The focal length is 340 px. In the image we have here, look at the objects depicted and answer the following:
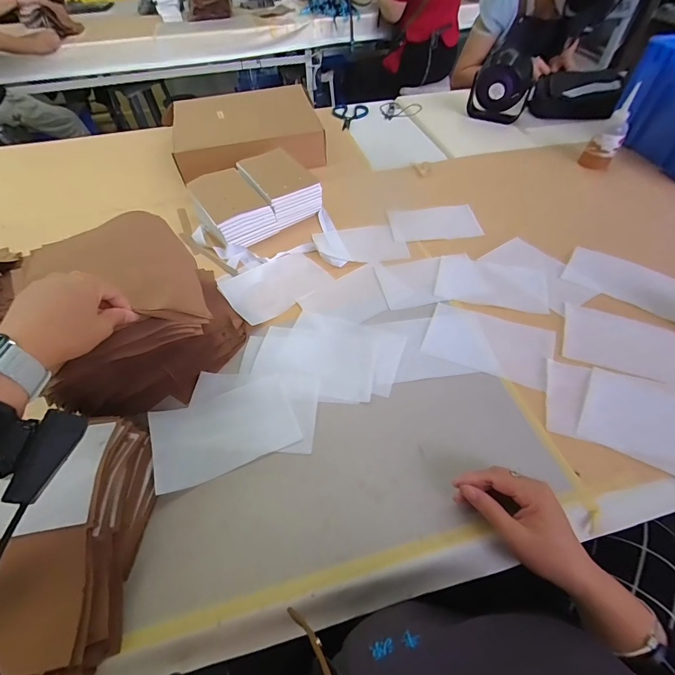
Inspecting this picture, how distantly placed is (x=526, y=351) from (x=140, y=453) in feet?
1.75

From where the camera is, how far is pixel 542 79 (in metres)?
0.98

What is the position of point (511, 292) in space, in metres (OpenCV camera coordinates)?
(0.300, -0.078, 0.590)

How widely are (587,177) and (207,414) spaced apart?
1.01 m

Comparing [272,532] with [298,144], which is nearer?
[272,532]

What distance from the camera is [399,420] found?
45.5 centimetres

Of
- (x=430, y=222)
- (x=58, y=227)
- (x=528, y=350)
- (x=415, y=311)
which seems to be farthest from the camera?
(x=58, y=227)

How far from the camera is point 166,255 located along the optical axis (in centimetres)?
49.6

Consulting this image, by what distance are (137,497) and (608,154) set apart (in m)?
1.10

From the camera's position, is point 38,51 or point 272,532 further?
point 38,51

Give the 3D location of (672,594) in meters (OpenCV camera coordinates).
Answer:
(0.428, 0.328, 0.437)

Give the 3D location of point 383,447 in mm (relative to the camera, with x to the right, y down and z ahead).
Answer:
(58, 140, 434)

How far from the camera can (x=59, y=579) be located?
0.33 meters

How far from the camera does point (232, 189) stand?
0.68m

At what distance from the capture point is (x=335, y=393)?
0.48 meters

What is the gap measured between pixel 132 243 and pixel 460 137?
3.088 feet

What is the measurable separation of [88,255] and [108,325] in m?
0.20

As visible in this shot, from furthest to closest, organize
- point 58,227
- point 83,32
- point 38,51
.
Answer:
point 83,32
point 38,51
point 58,227

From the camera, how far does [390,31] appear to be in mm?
1891

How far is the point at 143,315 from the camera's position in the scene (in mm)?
400

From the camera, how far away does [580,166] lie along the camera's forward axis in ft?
2.75

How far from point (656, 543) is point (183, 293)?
0.69m
